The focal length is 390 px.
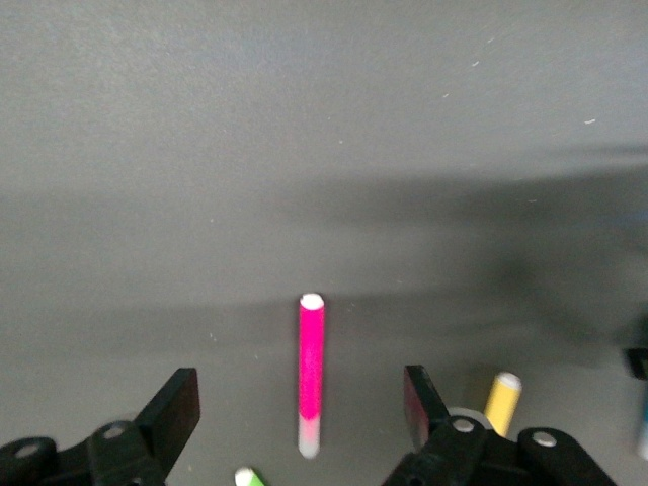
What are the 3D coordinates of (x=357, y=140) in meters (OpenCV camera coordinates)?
(0.019, -0.065, 0.236)

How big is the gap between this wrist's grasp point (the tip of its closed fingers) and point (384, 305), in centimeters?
12.2

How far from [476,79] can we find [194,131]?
16.8cm

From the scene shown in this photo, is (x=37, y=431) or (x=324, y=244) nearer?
(x=324, y=244)

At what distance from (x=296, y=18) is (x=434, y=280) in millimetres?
183

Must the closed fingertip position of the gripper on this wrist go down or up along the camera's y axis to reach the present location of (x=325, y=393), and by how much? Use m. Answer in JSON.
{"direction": "down", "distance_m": 0.047}

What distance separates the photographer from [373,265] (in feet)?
0.863

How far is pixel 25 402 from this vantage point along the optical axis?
0.282m

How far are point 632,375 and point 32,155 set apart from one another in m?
0.444

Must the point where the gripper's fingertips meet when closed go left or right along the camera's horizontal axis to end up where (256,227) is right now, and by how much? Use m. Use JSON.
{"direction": "left", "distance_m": 0.035}

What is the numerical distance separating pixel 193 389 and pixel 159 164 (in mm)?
143

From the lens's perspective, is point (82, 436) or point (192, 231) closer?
point (192, 231)

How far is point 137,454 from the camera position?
0.097 m

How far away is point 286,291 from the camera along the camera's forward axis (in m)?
0.266

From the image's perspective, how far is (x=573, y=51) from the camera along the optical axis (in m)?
0.227

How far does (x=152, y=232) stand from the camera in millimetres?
248

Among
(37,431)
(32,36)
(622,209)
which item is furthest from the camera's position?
(37,431)

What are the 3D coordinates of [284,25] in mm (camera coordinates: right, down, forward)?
(-24, -122, 215)

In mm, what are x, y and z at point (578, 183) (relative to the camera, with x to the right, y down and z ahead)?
(163, -41, 252)

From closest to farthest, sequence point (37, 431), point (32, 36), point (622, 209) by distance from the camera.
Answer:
1. point (32, 36)
2. point (622, 209)
3. point (37, 431)

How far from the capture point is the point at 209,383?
285mm

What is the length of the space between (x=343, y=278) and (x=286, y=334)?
58mm

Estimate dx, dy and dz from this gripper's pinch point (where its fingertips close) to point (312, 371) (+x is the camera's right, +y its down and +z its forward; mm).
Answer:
(0, 25, 111)

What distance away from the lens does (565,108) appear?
0.237m

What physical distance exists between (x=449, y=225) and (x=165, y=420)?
200mm

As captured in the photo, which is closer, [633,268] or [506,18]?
[506,18]

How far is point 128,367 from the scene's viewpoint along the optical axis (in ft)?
0.912
